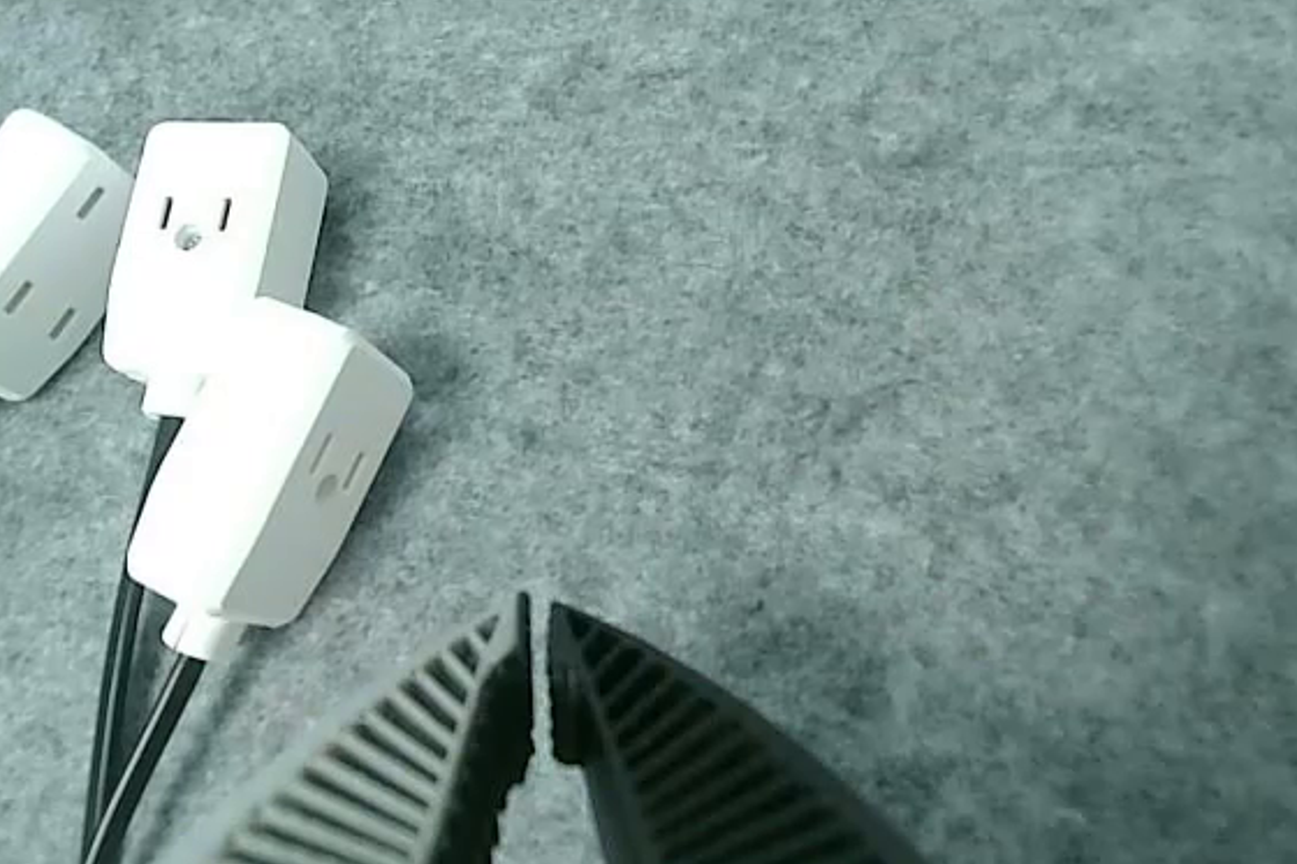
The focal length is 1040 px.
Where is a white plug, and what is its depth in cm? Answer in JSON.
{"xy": [223, 225], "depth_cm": 18.9}
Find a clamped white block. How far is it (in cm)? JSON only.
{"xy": [262, 480], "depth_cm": 16.0}
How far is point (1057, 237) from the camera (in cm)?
18.3
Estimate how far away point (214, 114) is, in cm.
22.5
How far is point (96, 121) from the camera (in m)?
0.231
